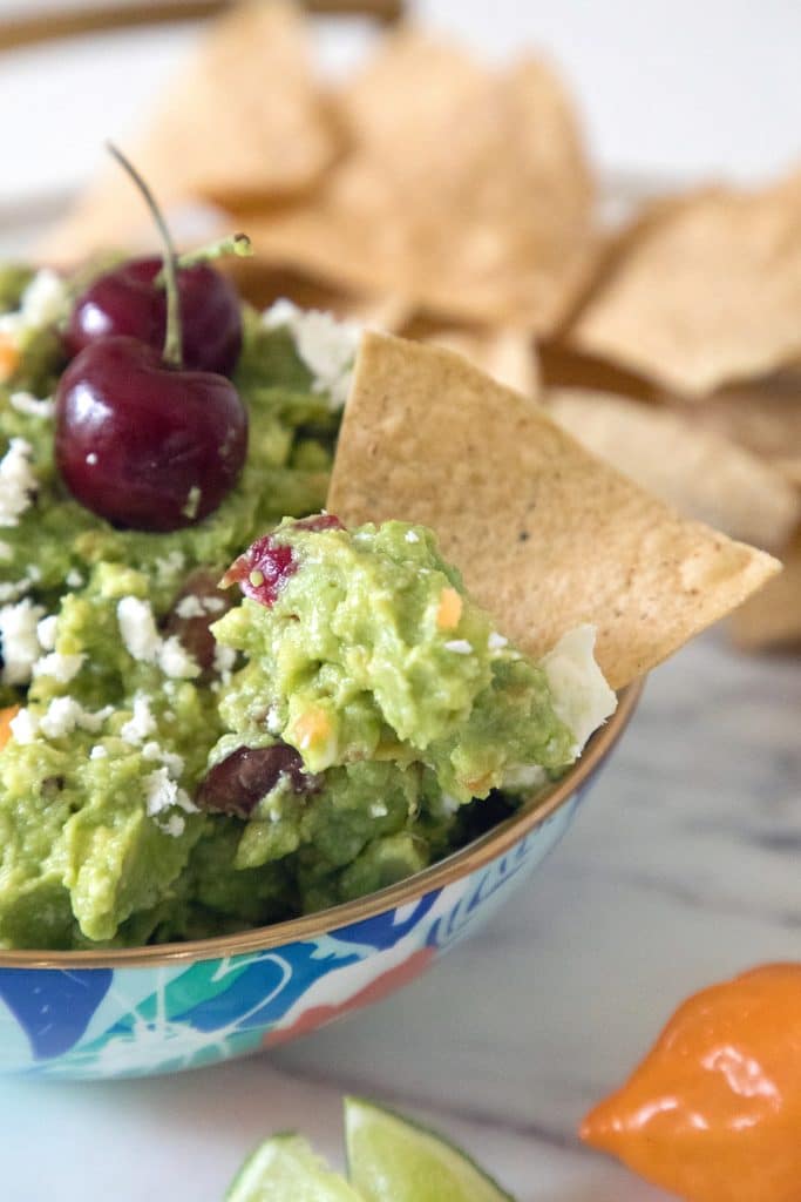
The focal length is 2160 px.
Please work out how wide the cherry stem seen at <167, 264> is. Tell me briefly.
Just about 0.002 m.
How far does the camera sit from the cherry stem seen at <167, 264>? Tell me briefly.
Roughly 0.275 m.
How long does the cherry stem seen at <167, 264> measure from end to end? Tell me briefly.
I'd guess 0.030 m.
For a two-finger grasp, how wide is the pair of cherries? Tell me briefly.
I'd say 0.023 m.
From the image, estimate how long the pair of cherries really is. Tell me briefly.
Roughly 0.046 m.
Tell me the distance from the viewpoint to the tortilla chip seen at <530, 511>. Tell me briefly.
Around 0.283 m.
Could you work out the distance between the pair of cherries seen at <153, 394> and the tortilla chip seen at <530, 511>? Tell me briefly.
Estimated: 0.052 m.
